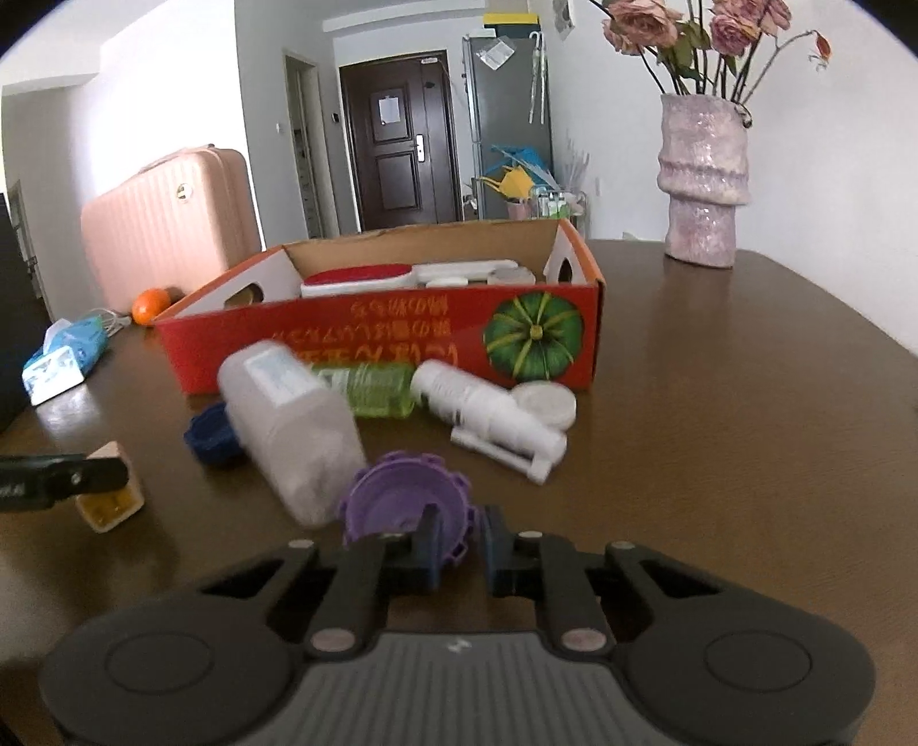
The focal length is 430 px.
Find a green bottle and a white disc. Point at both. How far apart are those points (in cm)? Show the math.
Green bottle: at (372, 388), depth ~ 24.3 cm
White disc: at (545, 404), depth ~ 22.7 cm
Gap in the image plane ~ 9.7 cm
Depth gap = 24.3 - 22.7 = 1.6 cm
Straight-line distance = sqrt(gap in the image plane**2 + depth gap**2) = sqrt(9.7**2 + 1.6**2) = 9.8 cm
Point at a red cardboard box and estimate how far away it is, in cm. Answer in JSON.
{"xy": [402, 338], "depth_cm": 25.2}
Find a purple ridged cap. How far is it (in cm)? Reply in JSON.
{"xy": [402, 504], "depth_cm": 15.0}
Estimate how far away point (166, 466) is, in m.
0.232
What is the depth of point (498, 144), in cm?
256.2
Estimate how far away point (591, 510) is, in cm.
18.3
